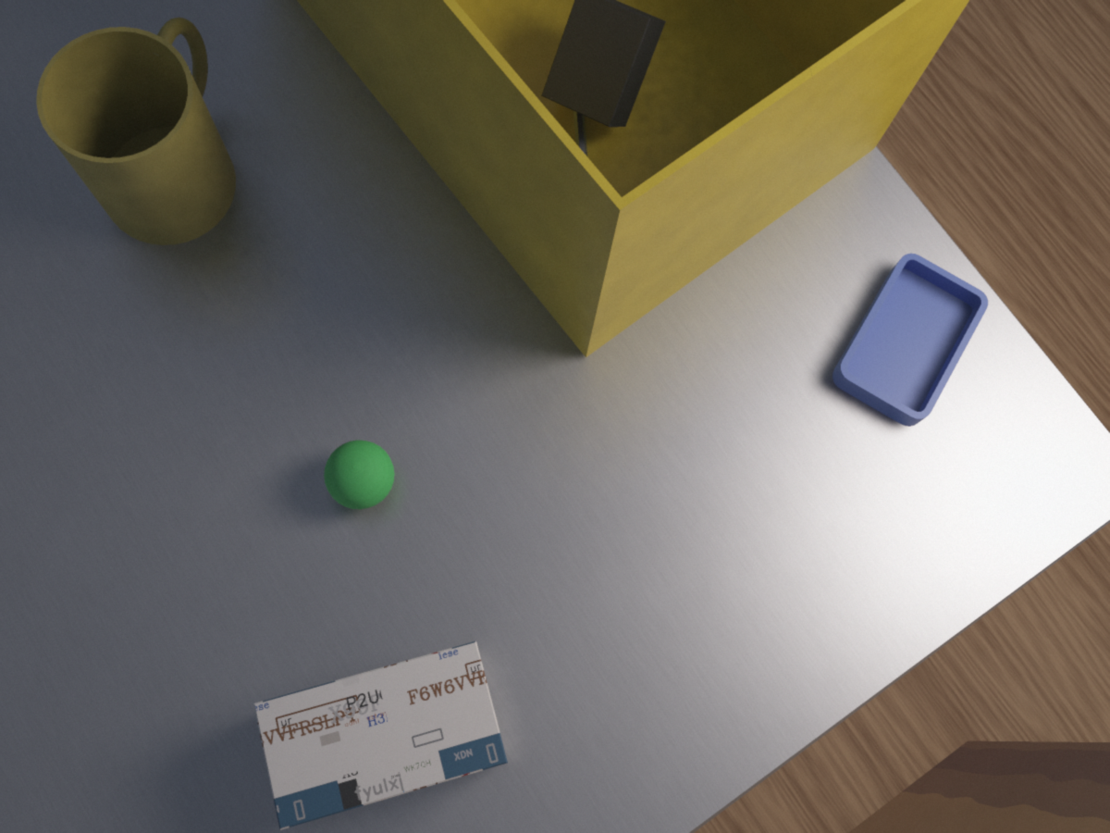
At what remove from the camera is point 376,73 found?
75.9 centimetres

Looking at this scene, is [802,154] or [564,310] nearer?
[802,154]

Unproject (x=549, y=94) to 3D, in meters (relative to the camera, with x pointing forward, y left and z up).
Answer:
(0.769, 0.003, 0.217)

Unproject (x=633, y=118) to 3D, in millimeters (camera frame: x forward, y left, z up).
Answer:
(801, -55, 210)

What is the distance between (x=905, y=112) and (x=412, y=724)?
1.247m

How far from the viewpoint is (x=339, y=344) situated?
0.749m

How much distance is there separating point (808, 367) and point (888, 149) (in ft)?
2.965

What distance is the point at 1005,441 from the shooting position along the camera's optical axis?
29.64 inches

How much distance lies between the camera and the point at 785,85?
0.566m

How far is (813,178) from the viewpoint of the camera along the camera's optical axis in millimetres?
757

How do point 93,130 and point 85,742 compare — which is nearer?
point 85,742

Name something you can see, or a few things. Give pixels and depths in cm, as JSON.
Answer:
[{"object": "ball", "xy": [359, 474], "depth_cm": 68.3}]

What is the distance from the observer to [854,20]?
2.400 ft

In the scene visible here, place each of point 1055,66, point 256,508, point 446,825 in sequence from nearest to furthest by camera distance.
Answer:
point 446,825 < point 256,508 < point 1055,66

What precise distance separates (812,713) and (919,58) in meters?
0.400

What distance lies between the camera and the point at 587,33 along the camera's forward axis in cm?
74.8

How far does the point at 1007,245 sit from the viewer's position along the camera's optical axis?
152.1 cm

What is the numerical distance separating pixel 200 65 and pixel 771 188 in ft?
1.249
